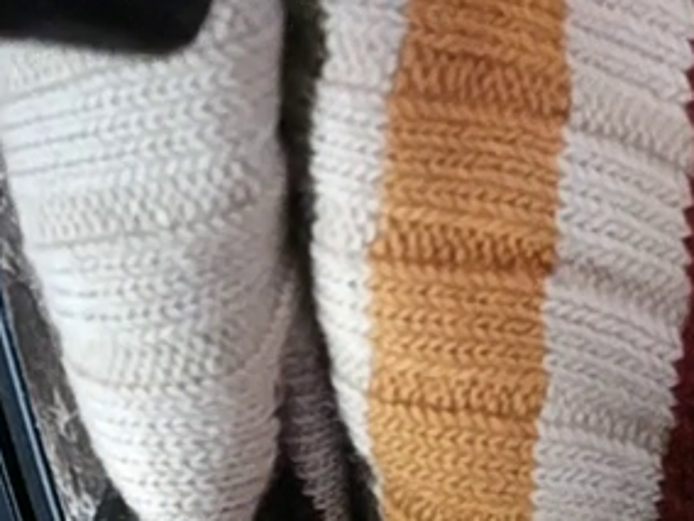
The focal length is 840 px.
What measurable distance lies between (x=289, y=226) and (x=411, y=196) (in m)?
0.012

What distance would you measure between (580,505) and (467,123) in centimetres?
3.2

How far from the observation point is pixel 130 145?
61mm

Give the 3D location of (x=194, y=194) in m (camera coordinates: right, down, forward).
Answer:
(-0.012, -0.005, 0.063)

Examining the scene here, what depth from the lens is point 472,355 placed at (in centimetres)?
6.7

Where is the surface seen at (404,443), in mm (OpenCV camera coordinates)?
(5, 15, 70)

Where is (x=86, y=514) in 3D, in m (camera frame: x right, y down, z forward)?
(-0.044, 0.045, 0.137)

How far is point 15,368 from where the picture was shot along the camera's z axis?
0.141 metres

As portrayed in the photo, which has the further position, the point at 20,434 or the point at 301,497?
the point at 20,434

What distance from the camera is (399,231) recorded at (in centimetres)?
6.6

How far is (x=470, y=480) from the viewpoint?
69 mm

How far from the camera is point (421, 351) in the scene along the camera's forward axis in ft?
0.222

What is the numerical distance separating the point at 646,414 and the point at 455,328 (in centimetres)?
1.7

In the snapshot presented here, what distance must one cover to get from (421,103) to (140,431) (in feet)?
0.117

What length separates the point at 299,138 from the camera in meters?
0.068

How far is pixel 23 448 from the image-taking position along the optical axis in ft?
0.481

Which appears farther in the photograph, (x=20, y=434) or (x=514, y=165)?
(x=20, y=434)

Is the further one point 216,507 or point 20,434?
point 20,434

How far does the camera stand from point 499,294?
6.5 cm

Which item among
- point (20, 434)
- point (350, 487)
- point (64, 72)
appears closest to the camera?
point (64, 72)

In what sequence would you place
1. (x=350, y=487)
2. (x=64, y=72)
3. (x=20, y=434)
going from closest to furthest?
(x=64, y=72)
(x=350, y=487)
(x=20, y=434)
